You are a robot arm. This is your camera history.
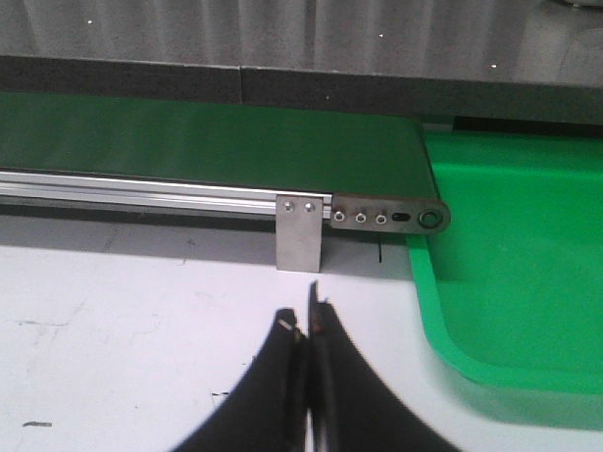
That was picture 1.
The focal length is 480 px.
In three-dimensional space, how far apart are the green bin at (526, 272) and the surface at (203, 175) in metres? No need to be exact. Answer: approx. 0.26m
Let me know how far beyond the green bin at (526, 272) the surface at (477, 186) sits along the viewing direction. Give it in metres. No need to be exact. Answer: approx. 0.11m
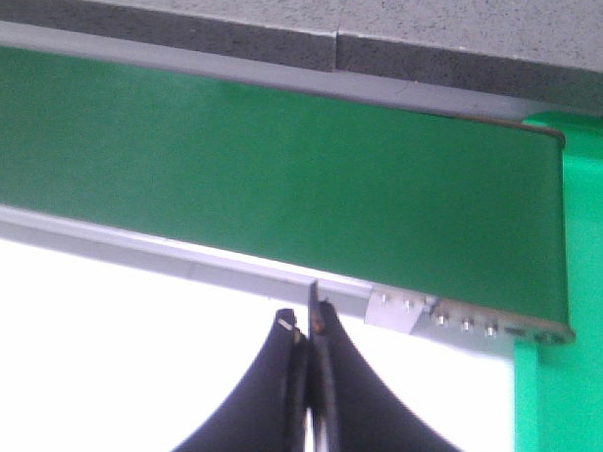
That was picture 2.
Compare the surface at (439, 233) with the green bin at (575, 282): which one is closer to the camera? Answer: the surface at (439, 233)
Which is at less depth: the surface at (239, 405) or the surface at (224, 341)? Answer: the surface at (239, 405)
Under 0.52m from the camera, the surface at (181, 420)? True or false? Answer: true
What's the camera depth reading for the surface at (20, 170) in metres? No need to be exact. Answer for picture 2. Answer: approx. 0.35m
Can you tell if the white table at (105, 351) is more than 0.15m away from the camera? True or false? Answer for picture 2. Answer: true
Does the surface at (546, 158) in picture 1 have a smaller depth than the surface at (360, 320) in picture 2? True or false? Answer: false
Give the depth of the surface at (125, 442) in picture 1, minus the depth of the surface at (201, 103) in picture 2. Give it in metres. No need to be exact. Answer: -0.11m
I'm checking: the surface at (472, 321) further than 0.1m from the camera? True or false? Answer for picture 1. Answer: true
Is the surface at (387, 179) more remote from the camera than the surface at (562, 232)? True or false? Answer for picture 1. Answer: false
